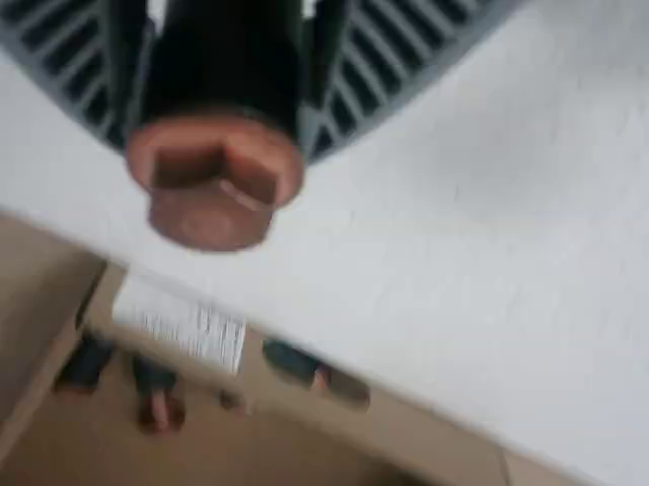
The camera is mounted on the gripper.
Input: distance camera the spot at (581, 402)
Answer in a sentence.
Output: In this image, the depth of the spot at (581, 402) is roughly 26.2 centimeters.
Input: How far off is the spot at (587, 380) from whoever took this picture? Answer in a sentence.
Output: From the viewpoint of this photo, the spot at (587, 380) is 26.9 centimeters away.
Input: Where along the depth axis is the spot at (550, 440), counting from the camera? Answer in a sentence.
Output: From where the picture was taken, the spot at (550, 440) is about 25.1 centimeters away.
